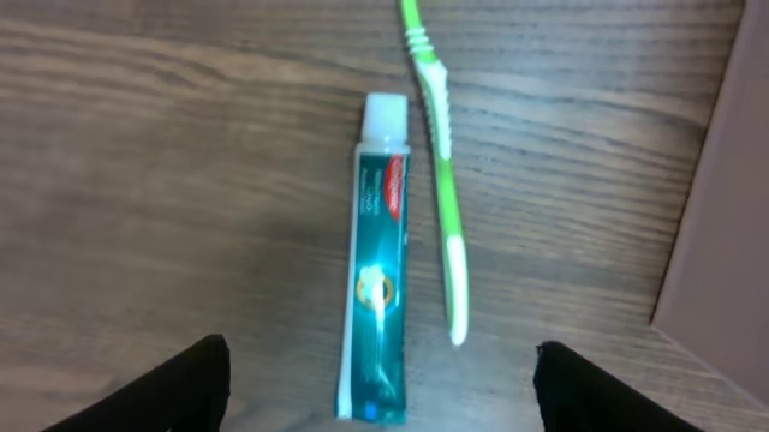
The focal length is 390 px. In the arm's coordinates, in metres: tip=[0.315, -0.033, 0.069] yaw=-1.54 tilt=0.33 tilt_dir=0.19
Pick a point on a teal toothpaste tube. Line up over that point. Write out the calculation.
Teal toothpaste tube: pixel (375, 257)
Where the gripper would land: (391, 282)
Offset right in the image ≈ -0.007 m
Offset up in the image ≈ 0.011 m
Image right, in the arm's axes = (cos(yaw), sin(yaw)) = (cos(-1.54), sin(-1.54)) = (0.031, -1.000)
Image up, in the arm's axes = (-sin(yaw), cos(yaw)) = (1.000, 0.031)
Move = offset right * image right + offset up * image up = -0.007 * (0.031, -1.000) + 0.011 * (1.000, 0.031) = (0.011, 0.007) m
New position = tip + move = (0.315, -0.033) + (0.011, 0.007) = (0.326, -0.026) m
Distance to move = sqrt(0.011^2 + 0.007^2) = 0.013 m
Lined up already (within 0.02 m)? 0.013 < 0.02, so yes
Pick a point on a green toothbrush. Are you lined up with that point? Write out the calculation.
Green toothbrush: pixel (439, 157)
Where the gripper would land: (391, 282)
Offset right in the image ≈ 0.018 m
Offset up in the image ≈ 0.049 m
Image right, in the arm's axes = (cos(yaw), sin(yaw)) = (cos(-1.54), sin(-1.54)) = (0.031, -1.000)
Image up, in the arm's axes = (-sin(yaw), cos(yaw)) = (1.000, 0.031)
Move = offset right * image right + offset up * image up = 0.018 * (0.031, -1.000) + 0.049 * (1.000, 0.031) = (0.050, -0.016) m
New position = tip + move = (0.315, -0.033) + (0.050, -0.016) = (0.365, -0.049) m
Distance to move = sqrt(0.050^2 + (-0.016)^2) = 0.052 m
Lined up (within 0.02 m)? 0.052 >= 0.02, so no
